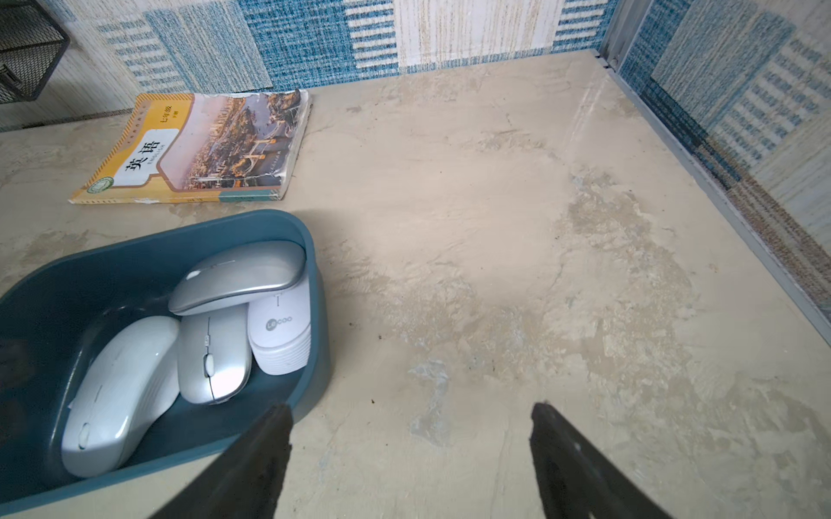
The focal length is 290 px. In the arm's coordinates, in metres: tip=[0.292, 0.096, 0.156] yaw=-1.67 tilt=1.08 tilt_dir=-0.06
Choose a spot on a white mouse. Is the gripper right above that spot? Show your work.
White mouse: pixel (128, 390)
Where the gripper would land: (427, 453)
Error right in the image ≈ -0.226 m
Error up in the image ≈ 0.036 m
Image right, in the arm's axes = (cos(yaw), sin(yaw)) = (cos(-1.67), sin(-1.67)) = (-0.099, -0.995)
Image up, in the arm's axes = (-sin(yaw), cos(yaw)) = (0.995, -0.099)
Move = error right × image right + error up × image up = -0.226 × (-0.099, -0.995) + 0.036 × (0.995, -0.099) = (0.058, 0.221) m
New position = tip + move = (0.292, 0.096) + (0.058, 0.221) = (0.350, 0.317) m
Length of the move = √(0.058² + 0.221²) = 0.228 m
Lined up (within 0.02 m)? 0.228 ≥ 0.02, so no
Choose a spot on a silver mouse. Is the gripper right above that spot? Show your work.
Silver mouse: pixel (214, 350)
Where the gripper would land: (427, 453)
Error right in the image ≈ -0.168 m
Error up in the image ≈ 0.064 m
Image right, in the arm's axes = (cos(yaw), sin(yaw)) = (cos(-1.67), sin(-1.67)) = (-0.099, -0.995)
Image up, in the arm's axes = (-sin(yaw), cos(yaw)) = (0.995, -0.099)
Move = error right × image right + error up × image up = -0.168 × (-0.099, -0.995) + 0.064 × (0.995, -0.099) = (0.080, 0.161) m
New position = tip + move = (0.292, 0.096) + (0.080, 0.161) = (0.372, 0.257) m
Length of the move = √(0.080² + 0.161²) = 0.180 m
Lined up (within 0.02 m)? 0.180 ≥ 0.02, so no
